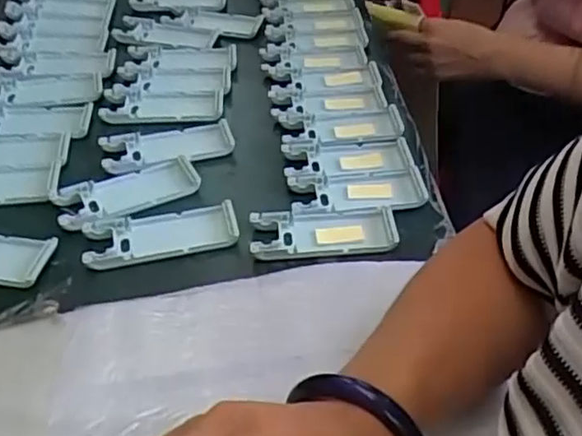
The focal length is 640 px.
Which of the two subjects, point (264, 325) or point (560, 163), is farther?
point (264, 325)

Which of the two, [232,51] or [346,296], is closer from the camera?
[346,296]

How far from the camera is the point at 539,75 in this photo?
718 millimetres

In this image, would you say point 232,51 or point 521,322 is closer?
point 521,322

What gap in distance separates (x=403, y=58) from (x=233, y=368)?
46.8 centimetres

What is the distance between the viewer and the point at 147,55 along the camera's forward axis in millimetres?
643

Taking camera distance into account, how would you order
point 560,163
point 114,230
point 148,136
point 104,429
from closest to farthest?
point 560,163, point 104,429, point 114,230, point 148,136

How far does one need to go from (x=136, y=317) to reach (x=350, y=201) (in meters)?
0.18

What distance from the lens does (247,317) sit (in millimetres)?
409

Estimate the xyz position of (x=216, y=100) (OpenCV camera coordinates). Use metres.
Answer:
(-0.066, -0.107, 0.587)

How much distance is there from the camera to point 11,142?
0.55 metres

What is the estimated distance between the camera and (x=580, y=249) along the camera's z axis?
10.94 inches

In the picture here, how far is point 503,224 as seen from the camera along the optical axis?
0.36 m

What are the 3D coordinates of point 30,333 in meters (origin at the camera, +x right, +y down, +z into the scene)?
(-0.154, 0.068, 0.401)

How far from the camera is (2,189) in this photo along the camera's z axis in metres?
0.51

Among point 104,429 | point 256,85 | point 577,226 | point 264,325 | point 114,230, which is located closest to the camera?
point 577,226

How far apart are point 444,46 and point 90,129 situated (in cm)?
38.3

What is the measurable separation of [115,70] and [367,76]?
0.24m

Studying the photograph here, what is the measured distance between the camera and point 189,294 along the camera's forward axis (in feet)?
1.37

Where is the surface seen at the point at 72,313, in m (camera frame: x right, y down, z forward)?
(-0.131, 0.057, 0.404)

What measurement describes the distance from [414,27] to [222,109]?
0.931ft

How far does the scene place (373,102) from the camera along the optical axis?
58.2cm
